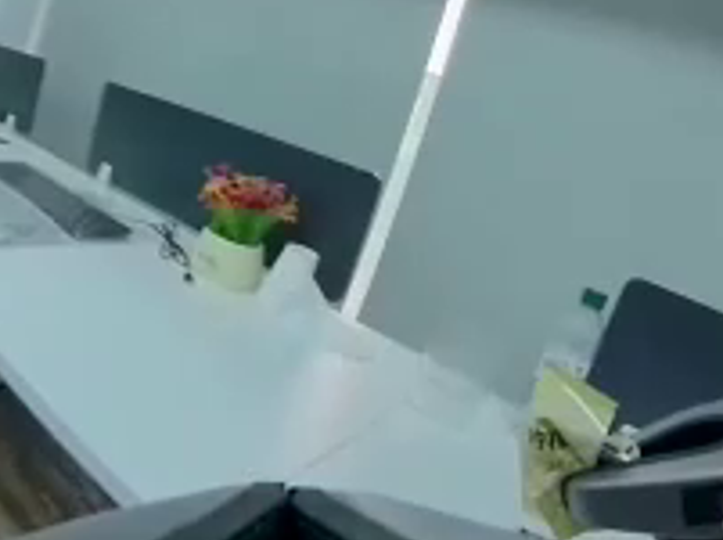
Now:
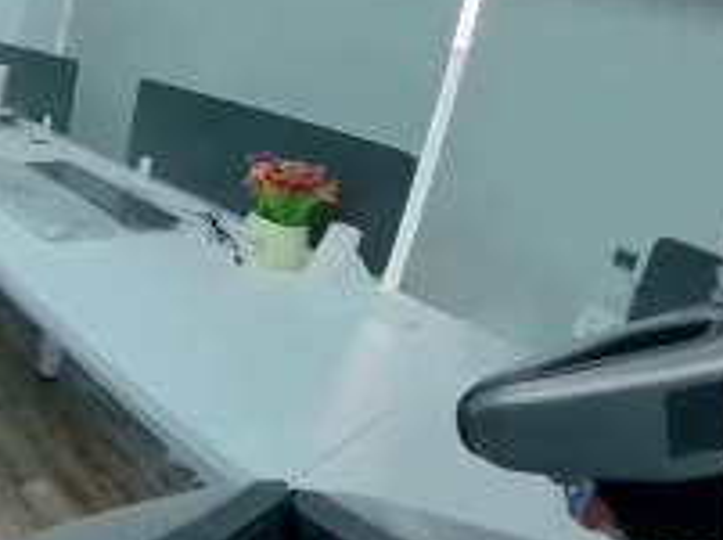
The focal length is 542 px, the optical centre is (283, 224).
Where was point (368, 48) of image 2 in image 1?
[341, 65]
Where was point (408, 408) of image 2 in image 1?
[349, 449]
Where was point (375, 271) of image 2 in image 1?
[333, 297]
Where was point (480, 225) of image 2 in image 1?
[445, 252]
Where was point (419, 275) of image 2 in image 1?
[378, 304]
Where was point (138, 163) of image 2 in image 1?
[98, 169]
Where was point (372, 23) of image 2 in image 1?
[346, 39]
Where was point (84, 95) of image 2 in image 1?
[49, 96]
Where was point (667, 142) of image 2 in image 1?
[642, 176]
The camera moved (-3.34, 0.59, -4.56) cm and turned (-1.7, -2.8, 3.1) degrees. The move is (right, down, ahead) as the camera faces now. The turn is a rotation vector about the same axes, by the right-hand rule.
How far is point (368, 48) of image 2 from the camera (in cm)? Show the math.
Match in image 1: (341, 65)
Lens distortion: small
With the camera's turn undone = (341, 65) rotated by (1.7, 2.8, -3.1) degrees = (359, 43)
Shift in x = 359 - 368 = -9 px, too small to triangulate
Depth ≈ 133.1 cm
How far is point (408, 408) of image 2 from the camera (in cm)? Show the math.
Match in image 1: (349, 449)
Lens distortion: too large to triangulate
Depth ≈ 58.7 cm
